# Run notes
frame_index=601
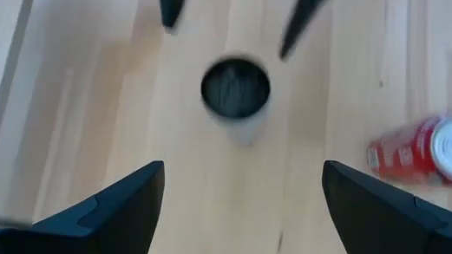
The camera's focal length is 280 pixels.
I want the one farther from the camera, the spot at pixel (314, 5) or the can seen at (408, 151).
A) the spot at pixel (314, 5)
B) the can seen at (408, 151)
B) the can seen at (408, 151)
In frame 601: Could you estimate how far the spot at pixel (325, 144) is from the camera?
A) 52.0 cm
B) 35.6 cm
B) 35.6 cm
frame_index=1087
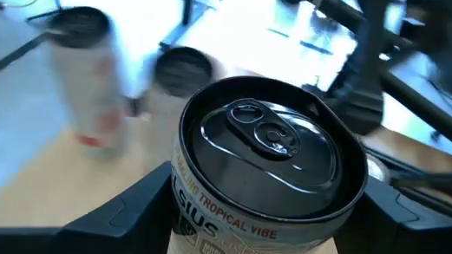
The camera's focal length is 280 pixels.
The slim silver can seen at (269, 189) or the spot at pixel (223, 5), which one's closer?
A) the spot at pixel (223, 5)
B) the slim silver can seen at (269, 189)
B) the slim silver can seen at (269, 189)
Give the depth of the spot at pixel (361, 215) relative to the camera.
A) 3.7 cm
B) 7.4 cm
B) 7.4 cm
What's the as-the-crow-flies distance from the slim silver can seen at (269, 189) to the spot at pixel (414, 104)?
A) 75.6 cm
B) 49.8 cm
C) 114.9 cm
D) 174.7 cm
A) 75.6 cm
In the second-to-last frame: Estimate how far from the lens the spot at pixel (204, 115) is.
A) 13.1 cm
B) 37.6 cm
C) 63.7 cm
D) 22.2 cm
B) 37.6 cm
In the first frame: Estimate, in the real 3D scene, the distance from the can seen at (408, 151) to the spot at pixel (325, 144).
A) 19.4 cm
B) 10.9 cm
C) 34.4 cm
B) 10.9 cm
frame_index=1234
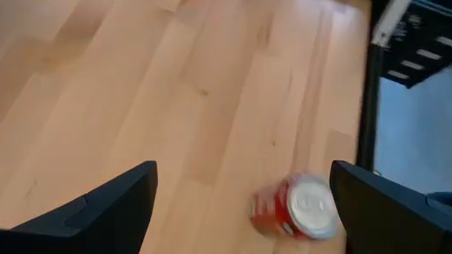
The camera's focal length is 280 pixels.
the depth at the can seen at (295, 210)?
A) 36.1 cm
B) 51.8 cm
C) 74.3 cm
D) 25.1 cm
D) 25.1 cm
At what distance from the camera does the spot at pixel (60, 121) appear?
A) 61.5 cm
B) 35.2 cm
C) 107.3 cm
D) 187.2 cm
B) 35.2 cm
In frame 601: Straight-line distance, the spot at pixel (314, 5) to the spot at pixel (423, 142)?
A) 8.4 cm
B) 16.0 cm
B) 16.0 cm
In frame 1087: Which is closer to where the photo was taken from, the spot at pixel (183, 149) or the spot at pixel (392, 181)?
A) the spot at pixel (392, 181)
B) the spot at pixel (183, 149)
B) the spot at pixel (183, 149)
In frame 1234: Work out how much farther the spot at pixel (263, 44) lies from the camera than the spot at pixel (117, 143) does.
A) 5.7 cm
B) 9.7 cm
B) 9.7 cm
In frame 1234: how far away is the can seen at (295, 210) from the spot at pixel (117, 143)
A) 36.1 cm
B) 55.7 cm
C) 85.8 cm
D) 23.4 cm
D) 23.4 cm
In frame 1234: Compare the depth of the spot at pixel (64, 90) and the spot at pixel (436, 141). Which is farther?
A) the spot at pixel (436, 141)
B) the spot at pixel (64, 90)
A) the spot at pixel (436, 141)
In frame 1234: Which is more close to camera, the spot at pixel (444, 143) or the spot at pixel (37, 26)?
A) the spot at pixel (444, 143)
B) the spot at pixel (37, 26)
B) the spot at pixel (37, 26)
